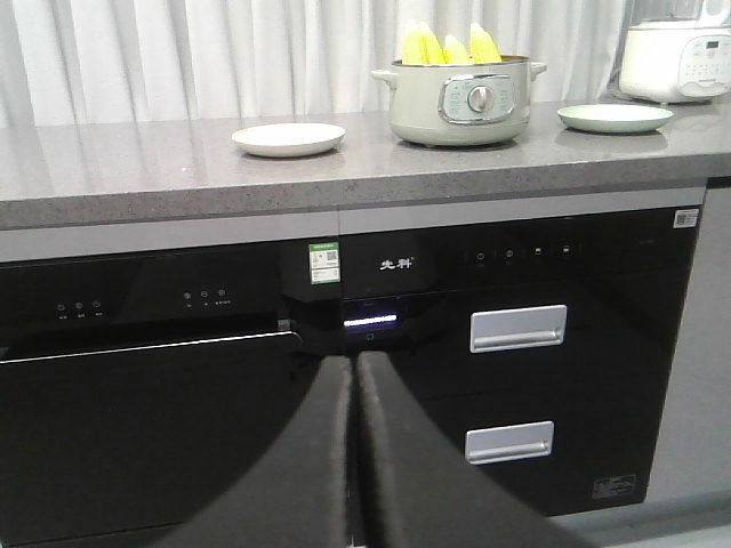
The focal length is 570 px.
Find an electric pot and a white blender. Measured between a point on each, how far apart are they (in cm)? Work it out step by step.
Electric pot: at (452, 105), depth ≈ 89.8 cm
White blender: at (676, 62), depth ≈ 126.3 cm
Gap across the image ≈ 59.0 cm
Depth gap = 126.3 - 89.8 = 36.5 cm
Total distance = √(gap across the image² + depth gap²) = √(59.0² + 36.5²) = 69.4 cm
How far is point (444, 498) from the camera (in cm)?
6.8
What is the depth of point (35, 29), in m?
1.250
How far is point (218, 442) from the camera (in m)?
0.946
